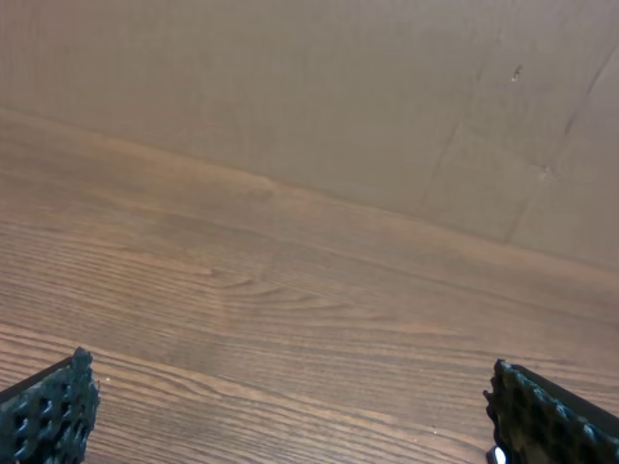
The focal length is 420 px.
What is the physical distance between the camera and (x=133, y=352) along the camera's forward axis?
296 mm

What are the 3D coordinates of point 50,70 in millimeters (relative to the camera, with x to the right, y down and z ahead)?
(-361, -226, 570)

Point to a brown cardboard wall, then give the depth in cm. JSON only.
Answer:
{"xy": [400, 103], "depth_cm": 57.4}

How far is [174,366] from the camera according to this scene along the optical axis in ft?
0.971

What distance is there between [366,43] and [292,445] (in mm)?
476

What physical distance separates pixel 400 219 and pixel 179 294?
1.193 ft

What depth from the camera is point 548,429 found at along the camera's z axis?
0.251 feet

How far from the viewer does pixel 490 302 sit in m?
0.488

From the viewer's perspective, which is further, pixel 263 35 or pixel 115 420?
pixel 263 35

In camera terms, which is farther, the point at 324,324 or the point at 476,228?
the point at 476,228

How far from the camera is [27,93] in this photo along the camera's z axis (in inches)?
23.05

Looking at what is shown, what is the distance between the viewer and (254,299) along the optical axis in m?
0.382

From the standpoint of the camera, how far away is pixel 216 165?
24.22 inches

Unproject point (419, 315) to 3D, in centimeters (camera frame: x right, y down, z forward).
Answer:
(11.2, 8.4, 42.8)

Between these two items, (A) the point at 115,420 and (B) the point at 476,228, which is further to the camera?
(B) the point at 476,228

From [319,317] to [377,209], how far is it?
28.4cm

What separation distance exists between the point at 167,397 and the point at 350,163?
42.9 centimetres

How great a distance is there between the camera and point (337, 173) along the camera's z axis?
62.3 centimetres
